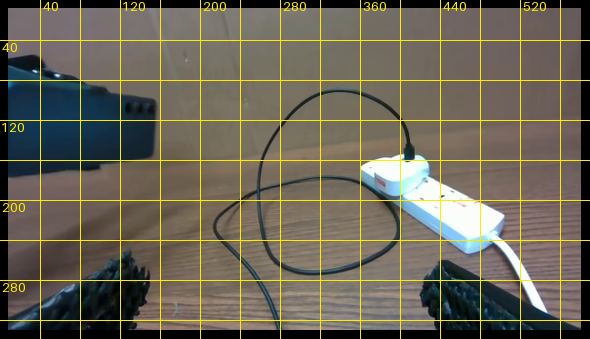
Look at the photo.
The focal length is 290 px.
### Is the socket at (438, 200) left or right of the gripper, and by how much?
176 mm right to line up with the socket at (438, 200).

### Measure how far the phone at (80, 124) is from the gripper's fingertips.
283 mm away.

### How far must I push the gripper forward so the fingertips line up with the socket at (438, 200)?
I'd say 233 mm.

